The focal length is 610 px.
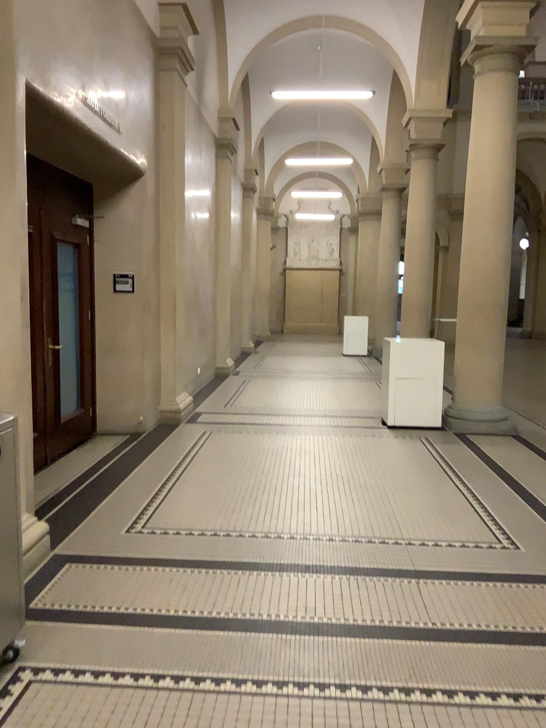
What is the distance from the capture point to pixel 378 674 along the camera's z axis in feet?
7.83

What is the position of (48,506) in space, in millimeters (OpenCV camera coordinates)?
(-1569, 1003, 4207)

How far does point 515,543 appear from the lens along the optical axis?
3.71 m

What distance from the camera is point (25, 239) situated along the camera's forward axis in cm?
325

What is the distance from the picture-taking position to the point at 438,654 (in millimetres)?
2443

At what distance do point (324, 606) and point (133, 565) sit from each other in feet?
3.51

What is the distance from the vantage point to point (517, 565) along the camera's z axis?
3.48 meters

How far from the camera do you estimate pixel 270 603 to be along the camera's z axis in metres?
2.94

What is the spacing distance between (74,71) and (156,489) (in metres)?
3.09

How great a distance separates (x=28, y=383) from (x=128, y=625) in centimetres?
146

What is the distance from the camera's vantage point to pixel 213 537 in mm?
3711

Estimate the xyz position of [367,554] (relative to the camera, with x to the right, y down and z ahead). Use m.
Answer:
(0.53, 1.11, 3.48)

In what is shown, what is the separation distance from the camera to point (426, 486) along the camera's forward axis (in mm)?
4746

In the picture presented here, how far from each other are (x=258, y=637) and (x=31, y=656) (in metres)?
0.93

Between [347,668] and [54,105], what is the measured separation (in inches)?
149

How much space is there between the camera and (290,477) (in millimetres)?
4926

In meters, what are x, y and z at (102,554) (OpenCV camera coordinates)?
(-0.97, 1.09, 3.42)
